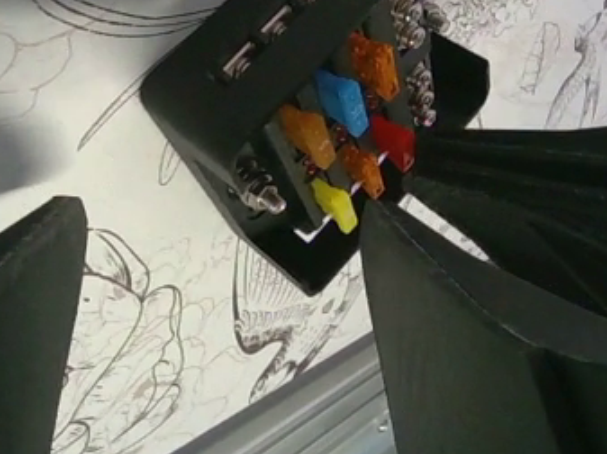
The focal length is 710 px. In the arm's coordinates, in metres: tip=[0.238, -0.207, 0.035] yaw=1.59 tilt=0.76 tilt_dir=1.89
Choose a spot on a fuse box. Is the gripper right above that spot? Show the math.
Fuse box: at (247, 62)
Where the gripper would land: (114, 141)
Error right in the picture ≈ 0.026 m
Error up in the picture ≈ 0.019 m
Picture right, in the arm's axes = (cos(yaw), sin(yaw)) = (cos(1.59), sin(1.59)) = (-0.019, 1.000)
Picture up, in the arm's axes = (-sin(yaw), cos(yaw)) = (-1.000, -0.019)
Move = error right × picture right + error up × picture up = 0.026 × (-0.019, 1.000) + 0.019 × (-1.000, -0.019) = (-0.019, 0.026) m
Goal = tip + move = (0.238, -0.207) + (-0.019, 0.026) = (0.219, -0.181) m
Length of the move = √((-0.019)² + 0.026²) = 0.032 m
Lined up (within 0.02 m)? 0.032 ≥ 0.02, so no
